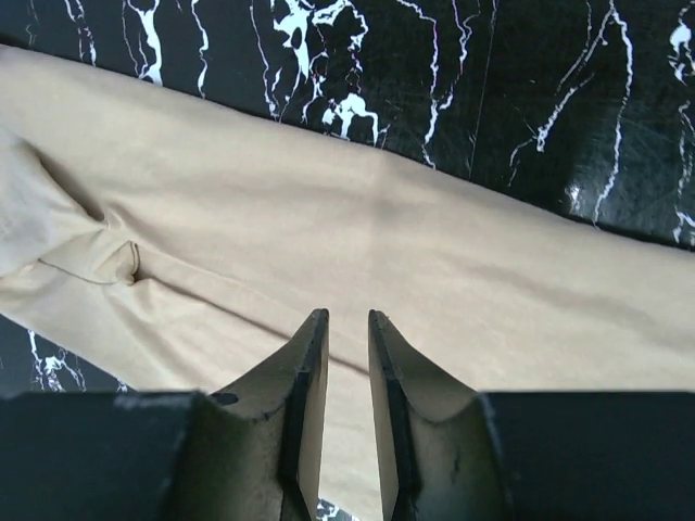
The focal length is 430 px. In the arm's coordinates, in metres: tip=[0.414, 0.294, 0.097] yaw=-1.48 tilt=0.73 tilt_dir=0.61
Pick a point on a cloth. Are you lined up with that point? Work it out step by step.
Cloth: at (177, 227)
Going straight down, the gripper lands at: (410, 267)
Error right in the image ≈ -0.154 m
Error up in the image ≈ 0.013 m
Image right, in the arm's axes = (cos(yaw), sin(yaw)) = (cos(-1.48), sin(-1.48)) = (0.091, -0.996)
Image up, in the arm's axes = (-sin(yaw), cos(yaw)) = (0.996, 0.091)
Move = error right · image right + error up · image up = -0.154 · (0.091, -0.996) + 0.013 · (0.996, 0.091) = (-0.001, 0.155) m
Goal = tip + move = (0.414, 0.294) + (-0.001, 0.155) = (0.413, 0.449) m
Length of the move = √((-0.001)² + 0.155²) = 0.155 m
Lined up (within 0.02 m)? 0.155 ≥ 0.02, so no
